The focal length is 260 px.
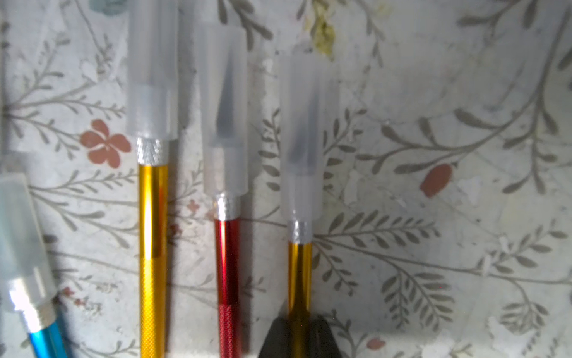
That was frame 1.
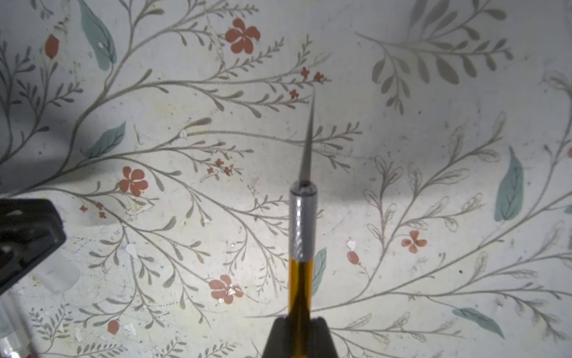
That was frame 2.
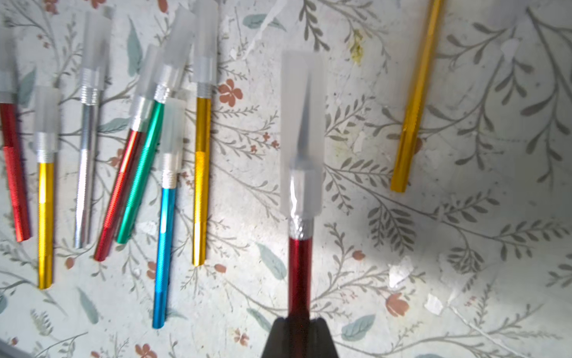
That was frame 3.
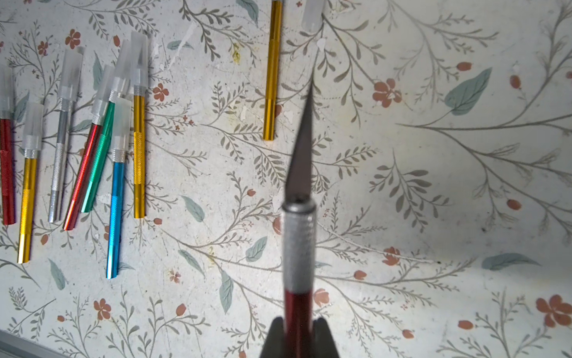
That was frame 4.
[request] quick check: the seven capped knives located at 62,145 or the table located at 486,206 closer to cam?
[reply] The table
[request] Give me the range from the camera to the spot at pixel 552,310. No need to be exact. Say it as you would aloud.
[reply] Six inches
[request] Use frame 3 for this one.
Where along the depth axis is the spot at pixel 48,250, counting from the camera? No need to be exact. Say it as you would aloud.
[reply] Eight inches
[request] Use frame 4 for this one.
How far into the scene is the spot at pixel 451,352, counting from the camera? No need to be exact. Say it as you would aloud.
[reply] Six inches
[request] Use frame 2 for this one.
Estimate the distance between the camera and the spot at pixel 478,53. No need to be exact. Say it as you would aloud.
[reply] Four inches
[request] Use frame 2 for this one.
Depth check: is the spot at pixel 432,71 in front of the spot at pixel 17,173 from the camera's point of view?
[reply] Yes
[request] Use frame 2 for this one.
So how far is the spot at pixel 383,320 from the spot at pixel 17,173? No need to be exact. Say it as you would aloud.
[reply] Nine inches
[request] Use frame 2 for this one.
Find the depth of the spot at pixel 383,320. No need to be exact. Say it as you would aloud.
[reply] Six inches
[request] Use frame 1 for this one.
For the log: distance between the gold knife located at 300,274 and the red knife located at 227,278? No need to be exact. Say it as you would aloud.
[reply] One inch
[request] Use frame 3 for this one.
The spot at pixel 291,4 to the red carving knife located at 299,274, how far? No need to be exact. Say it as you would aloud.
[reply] Five inches
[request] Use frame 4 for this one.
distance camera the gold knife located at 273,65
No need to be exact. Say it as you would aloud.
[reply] Eight inches
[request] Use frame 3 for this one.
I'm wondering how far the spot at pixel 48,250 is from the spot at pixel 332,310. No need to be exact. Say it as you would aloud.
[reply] Eight inches
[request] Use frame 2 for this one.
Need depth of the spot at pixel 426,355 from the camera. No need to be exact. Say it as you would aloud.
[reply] Six inches
